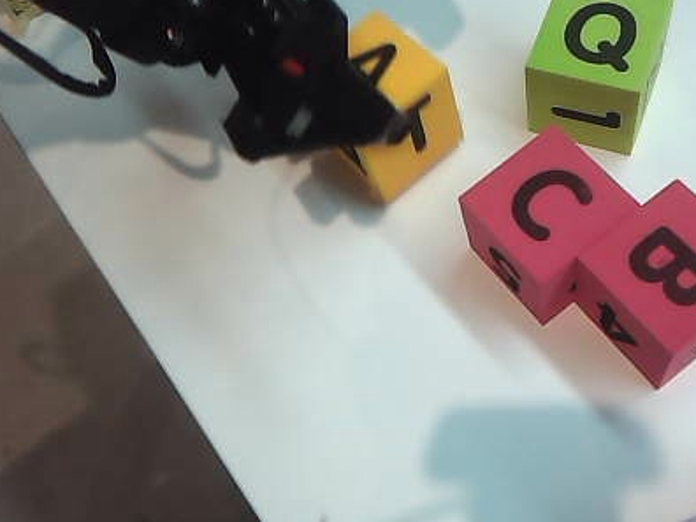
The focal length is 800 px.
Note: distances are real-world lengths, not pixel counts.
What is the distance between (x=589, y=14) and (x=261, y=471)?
242 mm

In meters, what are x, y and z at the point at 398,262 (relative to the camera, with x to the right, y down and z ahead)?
(0.023, 0.001, 0.369)

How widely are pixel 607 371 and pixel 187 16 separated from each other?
212 millimetres

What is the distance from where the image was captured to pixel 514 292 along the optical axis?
34.6cm

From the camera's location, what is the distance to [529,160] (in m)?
0.317

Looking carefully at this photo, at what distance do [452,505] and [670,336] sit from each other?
112 millimetres

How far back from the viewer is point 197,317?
0.384 m

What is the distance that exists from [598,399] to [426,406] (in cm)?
7.2

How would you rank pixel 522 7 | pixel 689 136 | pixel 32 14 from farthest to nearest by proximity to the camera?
pixel 32 14 > pixel 522 7 > pixel 689 136

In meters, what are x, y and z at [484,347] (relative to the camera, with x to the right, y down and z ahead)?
(0.059, 0.038, 0.343)

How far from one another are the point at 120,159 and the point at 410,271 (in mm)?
171

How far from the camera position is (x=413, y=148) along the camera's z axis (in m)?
0.364

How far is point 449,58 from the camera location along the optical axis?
406 millimetres

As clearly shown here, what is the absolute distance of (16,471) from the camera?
3.998 ft

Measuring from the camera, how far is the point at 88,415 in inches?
48.14

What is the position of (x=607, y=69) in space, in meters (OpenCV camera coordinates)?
(0.108, -0.080, 0.326)

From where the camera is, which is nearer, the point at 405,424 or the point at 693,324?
the point at 693,324

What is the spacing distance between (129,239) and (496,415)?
0.203 m

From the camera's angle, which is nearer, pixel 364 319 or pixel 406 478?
pixel 406 478

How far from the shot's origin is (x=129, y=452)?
46.69 inches

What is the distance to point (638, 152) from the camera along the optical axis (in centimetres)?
36.1

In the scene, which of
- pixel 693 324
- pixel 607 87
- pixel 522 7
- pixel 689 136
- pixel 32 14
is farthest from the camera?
pixel 32 14

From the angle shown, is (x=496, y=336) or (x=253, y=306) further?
(x=253, y=306)
